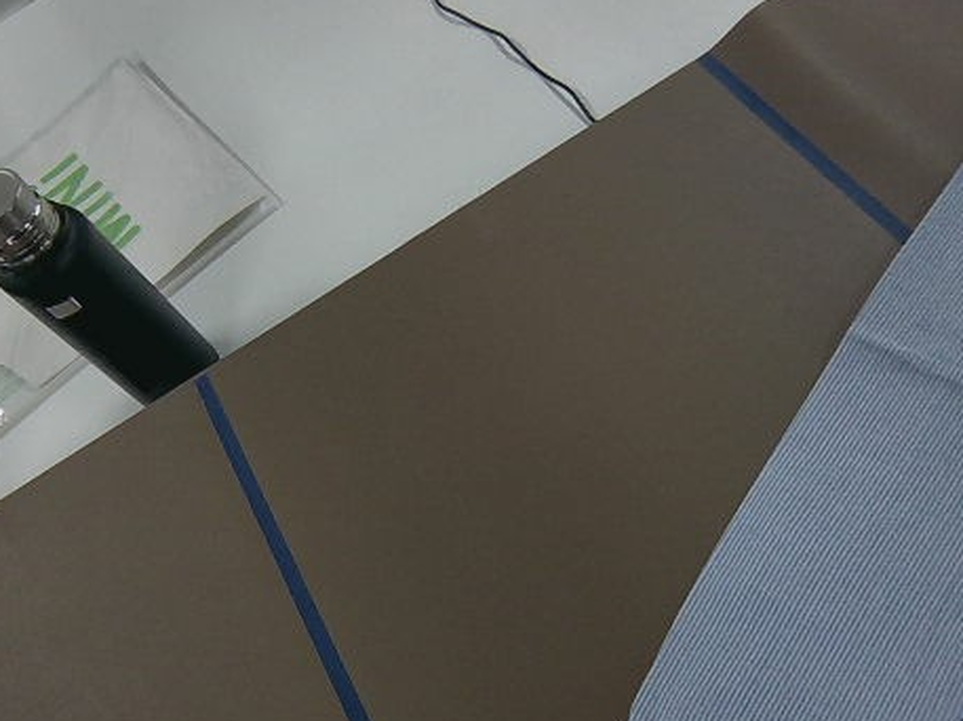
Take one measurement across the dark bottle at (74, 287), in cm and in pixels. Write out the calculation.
Physical span ≈ 6.8 cm
Endpoints: (42, 320), (114, 249)
Span in pixels = √((114 − 42)² + (320 − 249)²) = 101 px
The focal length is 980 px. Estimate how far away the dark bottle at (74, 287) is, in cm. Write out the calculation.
Distance from the camera = focal length × physical span / span in pixels = 980 × 6.8 / 101 = 66.0 cm
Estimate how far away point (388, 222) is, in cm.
81.4
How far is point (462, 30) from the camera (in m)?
0.891
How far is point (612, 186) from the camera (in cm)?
63.2
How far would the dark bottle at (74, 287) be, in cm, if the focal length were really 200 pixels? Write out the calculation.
Distance from the camera = focal length × physical span / span in pixels = 200 × 6.8 / 101 = 13.5 cm
